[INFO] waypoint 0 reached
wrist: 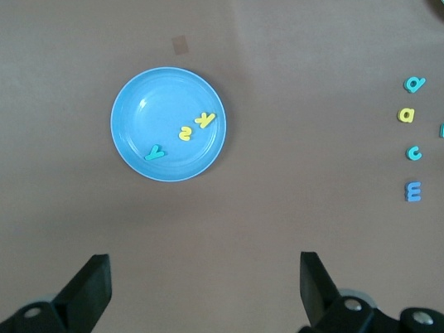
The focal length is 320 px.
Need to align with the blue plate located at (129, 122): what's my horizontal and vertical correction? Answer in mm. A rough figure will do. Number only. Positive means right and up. -162, 53
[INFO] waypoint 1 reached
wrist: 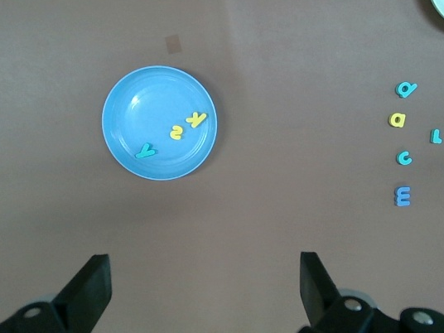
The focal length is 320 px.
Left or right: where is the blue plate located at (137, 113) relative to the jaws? left
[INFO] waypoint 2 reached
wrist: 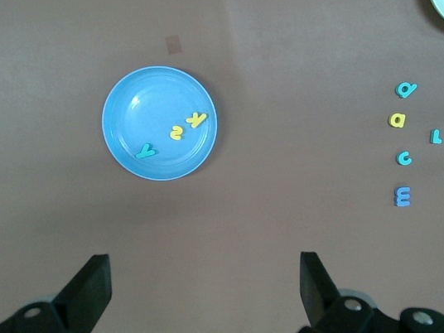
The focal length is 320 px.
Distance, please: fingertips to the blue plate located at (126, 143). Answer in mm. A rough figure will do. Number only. 446
